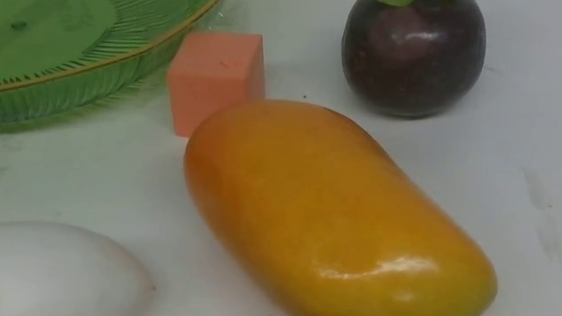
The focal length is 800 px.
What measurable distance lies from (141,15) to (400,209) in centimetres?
24.7

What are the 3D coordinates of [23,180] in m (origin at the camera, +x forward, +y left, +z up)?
(0.337, 0.110, -0.010)

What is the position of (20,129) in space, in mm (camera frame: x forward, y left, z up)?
(366, 120, 13)

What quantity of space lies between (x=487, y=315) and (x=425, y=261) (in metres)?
0.06

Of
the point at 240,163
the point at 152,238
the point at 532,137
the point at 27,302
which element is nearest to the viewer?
the point at 27,302

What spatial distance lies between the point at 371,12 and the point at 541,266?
12.4 centimetres

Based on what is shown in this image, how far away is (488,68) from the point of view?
393 millimetres

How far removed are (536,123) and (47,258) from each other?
0.727 feet

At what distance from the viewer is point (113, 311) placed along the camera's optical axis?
0.818 ft

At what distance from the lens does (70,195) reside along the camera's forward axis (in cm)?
32.9

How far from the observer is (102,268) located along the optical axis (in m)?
0.25

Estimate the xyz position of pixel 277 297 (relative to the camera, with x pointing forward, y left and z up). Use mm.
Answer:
(249, 1, -44)

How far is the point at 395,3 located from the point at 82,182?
0.15m

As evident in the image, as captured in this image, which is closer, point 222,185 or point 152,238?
point 222,185

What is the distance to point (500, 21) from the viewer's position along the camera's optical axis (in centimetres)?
42.6

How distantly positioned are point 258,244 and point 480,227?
4.05 inches

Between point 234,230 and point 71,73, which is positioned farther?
point 71,73

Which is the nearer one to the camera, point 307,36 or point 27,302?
point 27,302

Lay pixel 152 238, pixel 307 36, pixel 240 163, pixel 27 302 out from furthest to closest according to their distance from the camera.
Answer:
pixel 307 36 → pixel 152 238 → pixel 240 163 → pixel 27 302

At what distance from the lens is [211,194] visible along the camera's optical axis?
268 mm

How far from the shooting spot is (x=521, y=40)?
1.348ft

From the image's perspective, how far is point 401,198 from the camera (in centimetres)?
24.7

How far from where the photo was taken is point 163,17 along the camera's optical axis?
43.2 centimetres
